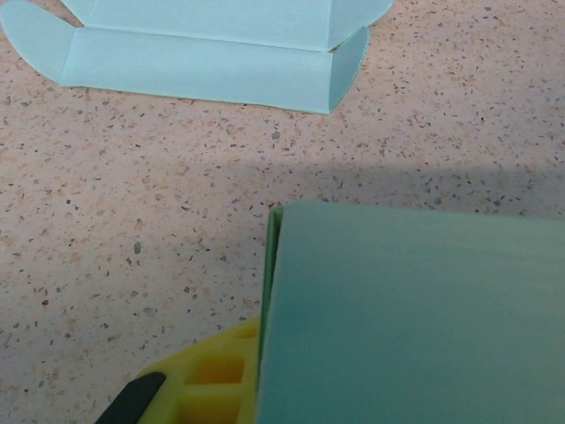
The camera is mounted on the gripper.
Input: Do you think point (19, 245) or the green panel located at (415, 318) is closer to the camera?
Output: The green panel located at (415, 318).
